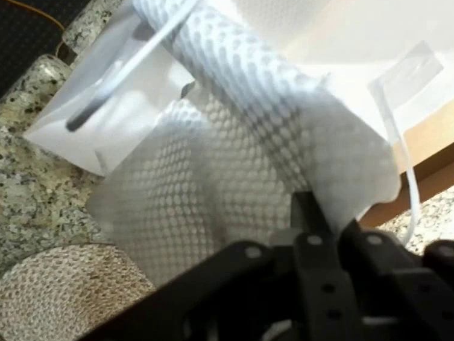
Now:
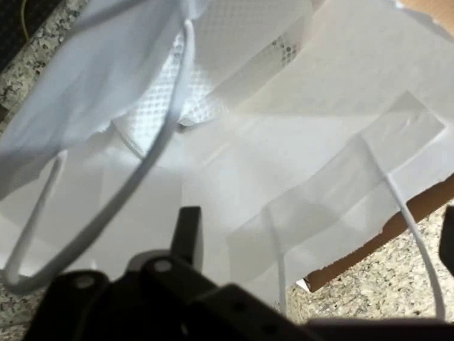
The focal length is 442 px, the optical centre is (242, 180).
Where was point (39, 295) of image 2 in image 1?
[93, 220]
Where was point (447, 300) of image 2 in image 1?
out of view
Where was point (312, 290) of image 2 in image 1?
hidden
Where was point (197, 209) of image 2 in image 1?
moved
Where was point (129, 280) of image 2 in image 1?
on the gripper
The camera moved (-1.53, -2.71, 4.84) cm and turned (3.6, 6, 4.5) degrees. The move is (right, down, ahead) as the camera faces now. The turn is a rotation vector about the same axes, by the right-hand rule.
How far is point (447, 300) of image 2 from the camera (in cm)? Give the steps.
Same point in image 1: out of view, so can't triangulate
Depth ≈ 80.3 cm
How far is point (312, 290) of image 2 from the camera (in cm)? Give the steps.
Same point in image 1: hidden, so can't triangulate
Depth ≈ 69.1 cm
